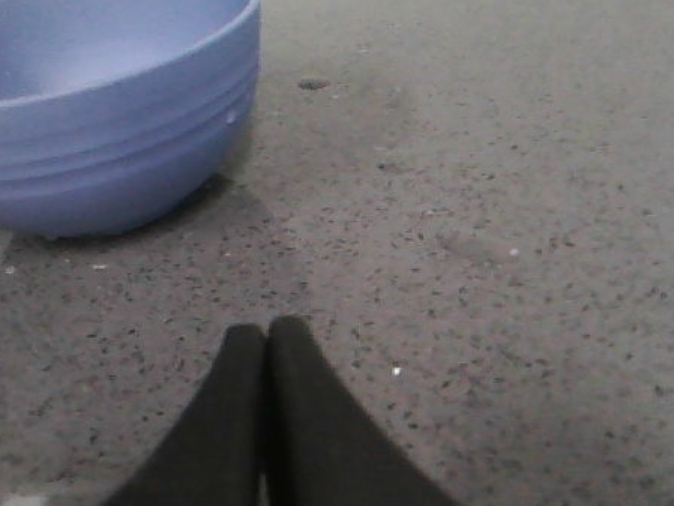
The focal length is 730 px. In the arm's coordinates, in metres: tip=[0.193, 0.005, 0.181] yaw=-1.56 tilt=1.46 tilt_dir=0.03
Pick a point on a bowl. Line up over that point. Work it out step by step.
Bowl: at (63, 108)
Where the gripper would land: below the picture
Error right in the picture: about -0.057 m
Error up in the picture: about 0.108 m
Picture right, in the arm's axes = (cos(yaw), sin(yaw)) = (cos(-1.56), sin(-1.56)) = (0.011, -1.000)
Picture up, in the arm's axes = (-sin(yaw), cos(yaw)) = (1.000, 0.011)
Move = error right * picture right + error up * picture up = -0.057 * (0.011, -1.000) + 0.108 * (1.000, 0.011) = (0.107, 0.058) m
New position = tip + move = (0.193, 0.005) + (0.107, 0.058) = (0.300, 0.063) m
Distance to move = sqrt(0.107^2 + 0.058^2) = 0.122 m
Lined up already (within 0.02 m)? 0.122 >= 0.02, so no
